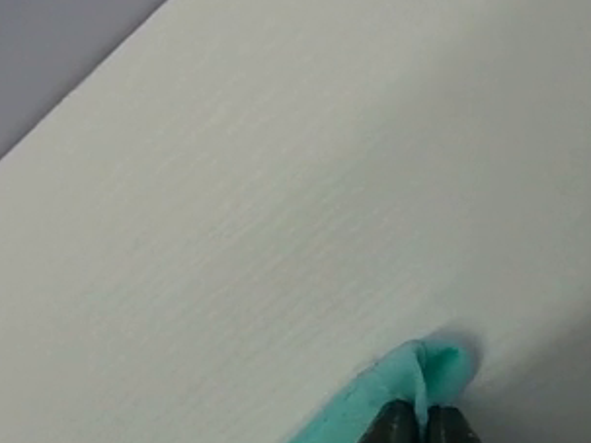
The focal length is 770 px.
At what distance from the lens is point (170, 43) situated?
19.1 cm

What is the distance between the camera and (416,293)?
0.153 m

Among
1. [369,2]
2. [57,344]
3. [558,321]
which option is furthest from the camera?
[57,344]

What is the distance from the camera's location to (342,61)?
0.556ft

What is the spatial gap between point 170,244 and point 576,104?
3.72 inches

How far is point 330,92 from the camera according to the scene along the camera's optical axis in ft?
0.557

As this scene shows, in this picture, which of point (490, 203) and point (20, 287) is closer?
point (490, 203)

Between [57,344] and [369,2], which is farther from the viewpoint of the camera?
[57,344]

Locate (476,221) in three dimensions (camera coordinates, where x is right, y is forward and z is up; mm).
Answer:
(36, 150, 0)

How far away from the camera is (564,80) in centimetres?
14.6

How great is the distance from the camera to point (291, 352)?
16.4 cm

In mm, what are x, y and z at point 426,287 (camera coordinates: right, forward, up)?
(26, 152, -13)

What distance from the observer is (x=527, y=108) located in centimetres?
14.9

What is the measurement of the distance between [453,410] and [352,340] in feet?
0.102

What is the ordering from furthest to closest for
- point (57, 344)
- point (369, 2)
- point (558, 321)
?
point (57, 344), point (369, 2), point (558, 321)

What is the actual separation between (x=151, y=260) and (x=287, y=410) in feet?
0.161

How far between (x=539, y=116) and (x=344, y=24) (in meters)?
0.048

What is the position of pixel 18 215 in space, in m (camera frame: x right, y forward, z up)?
(-0.068, 0.205, 0.001)

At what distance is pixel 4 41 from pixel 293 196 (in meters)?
0.073

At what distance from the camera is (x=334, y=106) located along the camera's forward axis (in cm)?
16.9

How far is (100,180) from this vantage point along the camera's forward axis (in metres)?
0.195

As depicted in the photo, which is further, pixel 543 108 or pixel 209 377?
pixel 209 377
